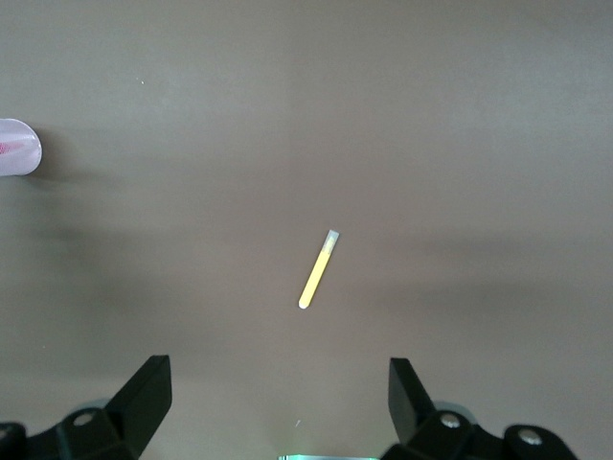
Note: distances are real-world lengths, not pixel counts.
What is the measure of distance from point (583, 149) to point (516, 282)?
0.209 metres

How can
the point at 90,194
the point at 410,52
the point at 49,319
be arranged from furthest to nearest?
the point at 49,319 > the point at 90,194 > the point at 410,52

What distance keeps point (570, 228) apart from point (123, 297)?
0.687 meters

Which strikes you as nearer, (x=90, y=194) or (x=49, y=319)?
(x=90, y=194)

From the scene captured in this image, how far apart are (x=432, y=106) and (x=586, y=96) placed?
20.7 cm

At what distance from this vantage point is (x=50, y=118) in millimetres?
529

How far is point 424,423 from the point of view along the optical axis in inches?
4.21

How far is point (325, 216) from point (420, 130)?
0.180 meters

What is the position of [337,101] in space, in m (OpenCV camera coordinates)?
(0.040, -0.181, 0.513)

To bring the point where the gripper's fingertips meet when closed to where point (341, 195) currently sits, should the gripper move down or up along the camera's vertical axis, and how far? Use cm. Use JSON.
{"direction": "up", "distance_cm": 11.1}

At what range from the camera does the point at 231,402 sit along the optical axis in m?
0.618

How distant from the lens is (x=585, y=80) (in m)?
0.495

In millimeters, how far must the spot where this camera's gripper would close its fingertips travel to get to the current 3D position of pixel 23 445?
92

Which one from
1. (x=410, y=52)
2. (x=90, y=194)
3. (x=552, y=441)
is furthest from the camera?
(x=90, y=194)

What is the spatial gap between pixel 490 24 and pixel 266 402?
25.66 inches

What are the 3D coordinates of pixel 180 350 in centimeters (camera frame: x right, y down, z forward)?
(-20.9, 19.3, 60.0)

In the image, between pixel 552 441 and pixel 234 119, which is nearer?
pixel 552 441

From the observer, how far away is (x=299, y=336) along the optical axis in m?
0.589

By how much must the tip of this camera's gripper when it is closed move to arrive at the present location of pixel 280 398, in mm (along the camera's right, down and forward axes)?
(-37, 217, 450)

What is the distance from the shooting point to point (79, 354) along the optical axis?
1.994 feet

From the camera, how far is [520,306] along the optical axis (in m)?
0.566

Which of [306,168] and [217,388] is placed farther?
[217,388]

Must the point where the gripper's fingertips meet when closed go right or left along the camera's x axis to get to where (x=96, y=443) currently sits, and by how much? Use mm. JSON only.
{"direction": "left", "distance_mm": 45}

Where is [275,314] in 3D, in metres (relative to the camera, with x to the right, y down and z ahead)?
(-0.053, 0.131, 0.582)

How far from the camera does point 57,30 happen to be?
0.504 metres

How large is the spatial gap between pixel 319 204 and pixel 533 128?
31.7cm

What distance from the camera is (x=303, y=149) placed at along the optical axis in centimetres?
52.8
